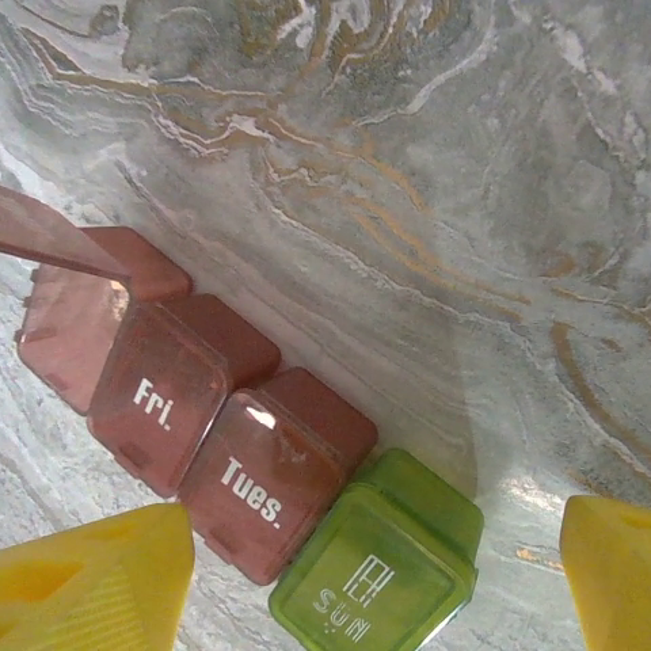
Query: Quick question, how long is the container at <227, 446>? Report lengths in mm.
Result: 43 millimetres
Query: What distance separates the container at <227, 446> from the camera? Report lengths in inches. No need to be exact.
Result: 4 inches
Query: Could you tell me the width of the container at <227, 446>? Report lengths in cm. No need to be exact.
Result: 3 centimetres
